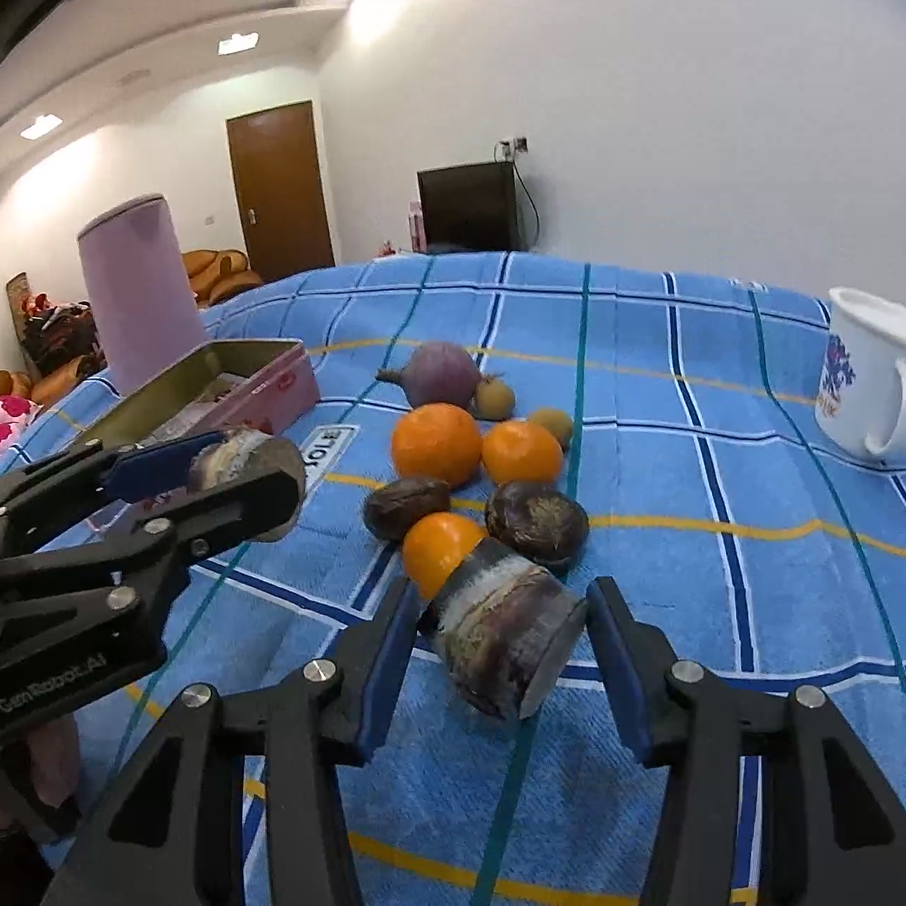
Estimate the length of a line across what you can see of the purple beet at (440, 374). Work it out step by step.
Physical span ≈ 6.5 cm
Opposite edges: (377, 373), (480, 375)
Apparent span = √((480 − 377)² + (375 − 373)²) = 103 px
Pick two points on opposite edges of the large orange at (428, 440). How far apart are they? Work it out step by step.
Physical span ≈ 4.6 cm
Opposite edges: (392, 433), (481, 451)
Apparent span = √((481 − 392)² + (451 − 433)²) = 91 px
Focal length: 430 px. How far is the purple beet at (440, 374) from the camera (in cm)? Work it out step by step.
Distance from the camera = focal length × physical span / apparent span = 430 × 6.5 / 103 = 27.1 cm
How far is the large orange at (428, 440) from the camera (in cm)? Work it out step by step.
Distance from the camera = focal length × physical span / apparent span = 430 × 4.6 / 91 = 21.7 cm
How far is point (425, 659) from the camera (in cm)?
14.6
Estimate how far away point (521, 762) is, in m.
0.113
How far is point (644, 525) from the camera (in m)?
0.189
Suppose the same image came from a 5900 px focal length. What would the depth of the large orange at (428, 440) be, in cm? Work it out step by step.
Distance from the camera = focal length × physical span / apparent span = 5900 × 4.6 / 91 = 298.2 cm
